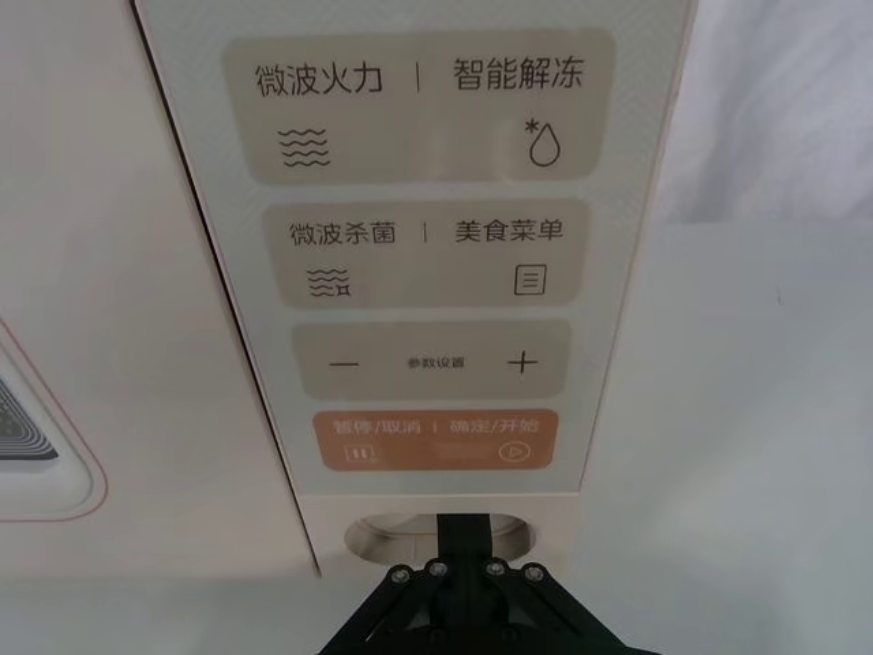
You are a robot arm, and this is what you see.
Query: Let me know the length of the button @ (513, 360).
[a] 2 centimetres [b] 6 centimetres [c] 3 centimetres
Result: b
